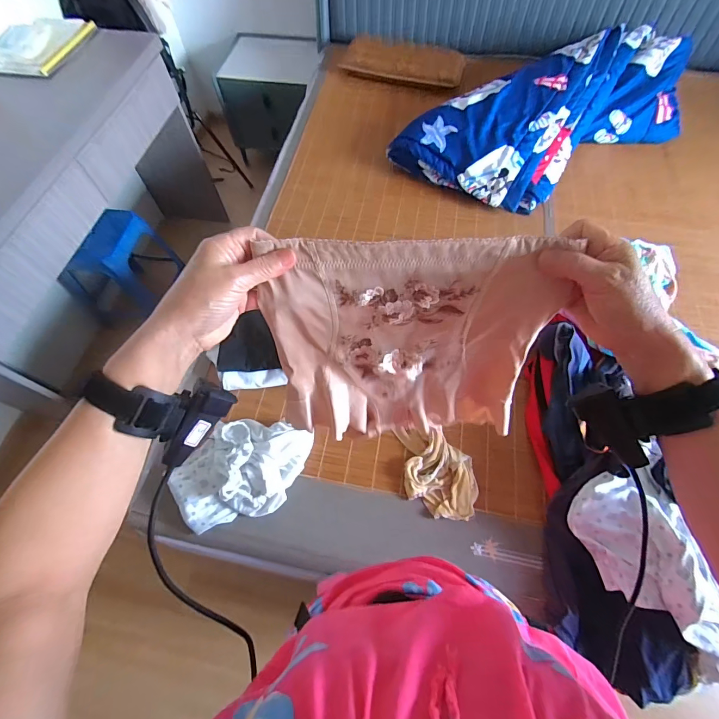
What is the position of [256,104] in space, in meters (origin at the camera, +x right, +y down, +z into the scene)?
(-0.532, -1.315, 1.908)

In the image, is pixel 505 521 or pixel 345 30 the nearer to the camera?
pixel 505 521

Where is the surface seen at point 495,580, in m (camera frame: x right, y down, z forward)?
(0.265, 0.429, 0.718)

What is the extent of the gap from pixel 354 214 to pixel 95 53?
0.984 m

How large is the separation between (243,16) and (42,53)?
139.8cm

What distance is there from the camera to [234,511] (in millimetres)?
768

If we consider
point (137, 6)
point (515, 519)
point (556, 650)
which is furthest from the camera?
point (137, 6)

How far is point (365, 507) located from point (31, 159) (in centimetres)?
127.6

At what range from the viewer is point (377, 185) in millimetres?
1298

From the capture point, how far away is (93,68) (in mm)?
1169

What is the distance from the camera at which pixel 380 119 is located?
1518 mm

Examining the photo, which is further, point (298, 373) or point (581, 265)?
point (298, 373)

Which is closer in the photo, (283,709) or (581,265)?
(283,709)

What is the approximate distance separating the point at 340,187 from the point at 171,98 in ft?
2.428

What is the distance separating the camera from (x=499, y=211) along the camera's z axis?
118.7cm

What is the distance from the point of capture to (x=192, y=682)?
1.069 m

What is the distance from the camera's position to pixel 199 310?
0.921ft

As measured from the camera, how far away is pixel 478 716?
0.201 meters

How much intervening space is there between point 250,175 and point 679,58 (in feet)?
6.818

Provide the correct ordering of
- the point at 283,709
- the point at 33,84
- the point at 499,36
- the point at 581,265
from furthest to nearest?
the point at 499,36
the point at 33,84
the point at 581,265
the point at 283,709

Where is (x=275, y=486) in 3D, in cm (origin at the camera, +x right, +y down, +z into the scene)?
(-17.5, 26.4, 77.0)

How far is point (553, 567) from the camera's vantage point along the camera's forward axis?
723 millimetres

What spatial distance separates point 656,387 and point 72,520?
1.490 ft
